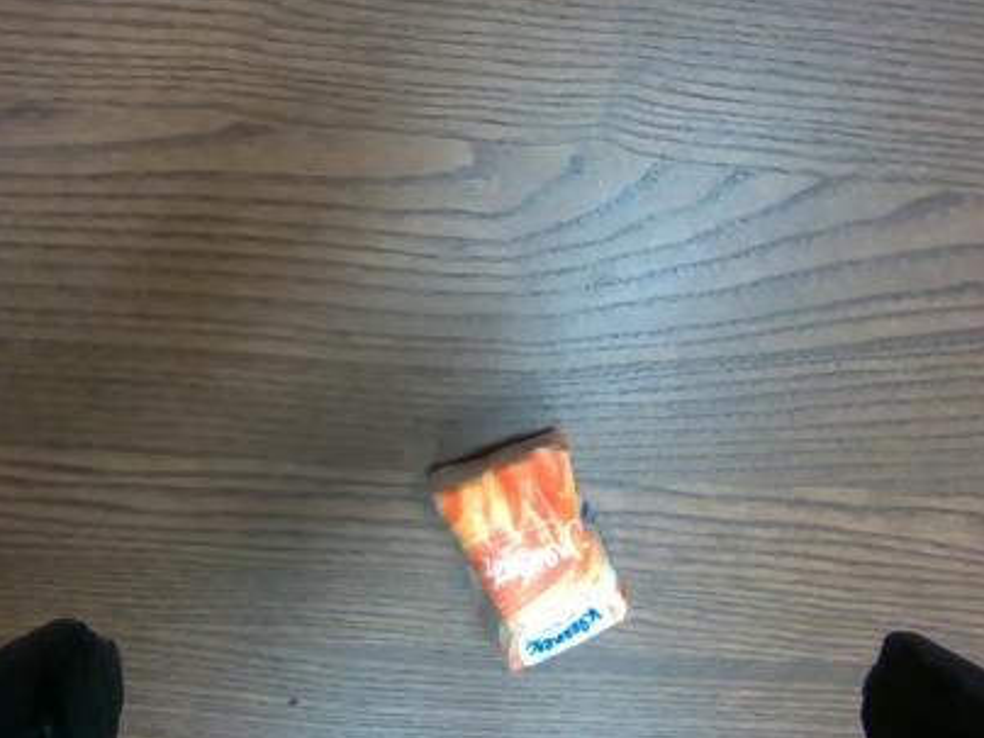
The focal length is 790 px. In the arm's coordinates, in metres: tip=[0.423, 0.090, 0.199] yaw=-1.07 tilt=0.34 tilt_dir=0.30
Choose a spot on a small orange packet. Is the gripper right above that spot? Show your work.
Small orange packet: at (507, 493)
Spot straight below the gripper: (445, 410)
Offset right in the image ≈ 0.021 m
Offset up in the image ≈ -0.024 m
Image right, in the arm's axes = (cos(yaw), sin(yaw)) = (cos(-1.07), sin(-1.07)) = (0.480, -0.877)
Image up, in the arm's axes = (-sin(yaw), cos(yaw)) = (0.877, 0.480)
Move = offset right × image right + offset up × image up = 0.021 × (0.480, -0.877) + (-0.024) × (0.877, 0.480) = (-0.011, -0.030) m
Goal = tip + move = (0.423, 0.090) + (-0.011, -0.030) = (0.412, 0.060) m
Length of the move = √((-0.011)² + (-0.030)²) = 0.032 m
Lined up (within 0.02 m)? 0.032 ≥ 0.02, so no
